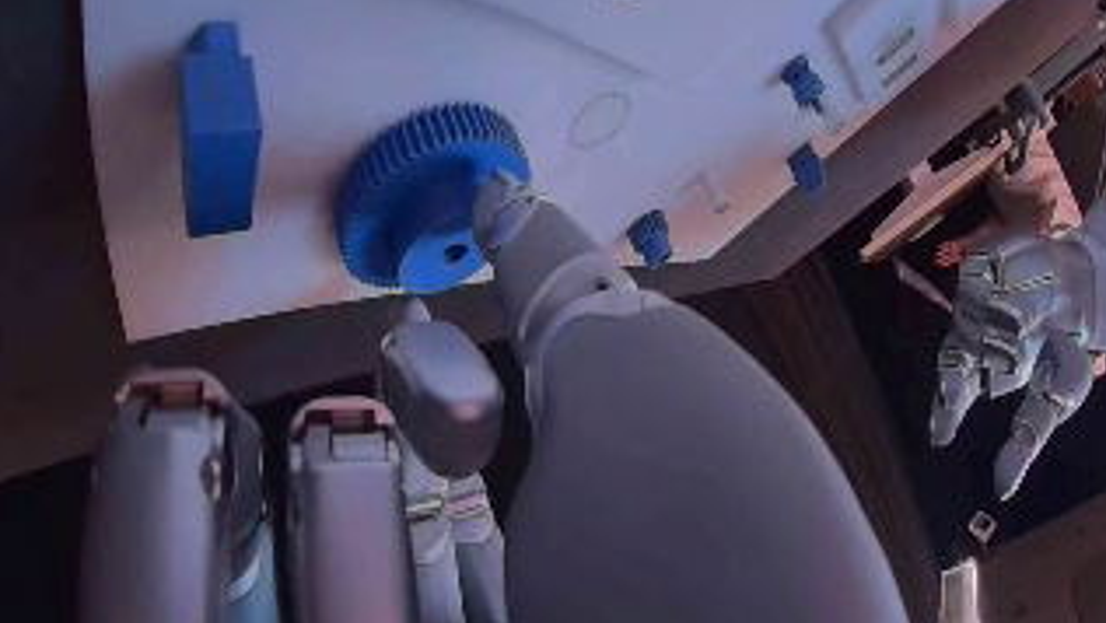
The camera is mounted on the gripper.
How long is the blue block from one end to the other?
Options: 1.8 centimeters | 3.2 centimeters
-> 3.2 centimeters
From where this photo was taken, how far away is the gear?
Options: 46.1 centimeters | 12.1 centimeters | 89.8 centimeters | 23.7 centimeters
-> 12.1 centimeters
